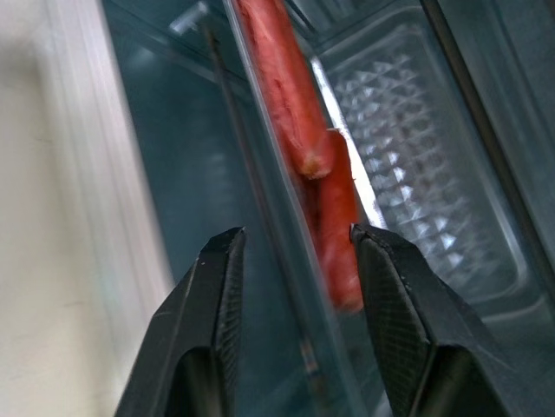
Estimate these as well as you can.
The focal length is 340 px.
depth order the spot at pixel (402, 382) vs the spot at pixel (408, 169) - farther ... the spot at pixel (408, 169)
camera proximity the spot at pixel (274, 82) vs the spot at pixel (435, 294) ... the spot at pixel (435, 294)
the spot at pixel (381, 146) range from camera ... 271 mm
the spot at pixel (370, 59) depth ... 278 mm
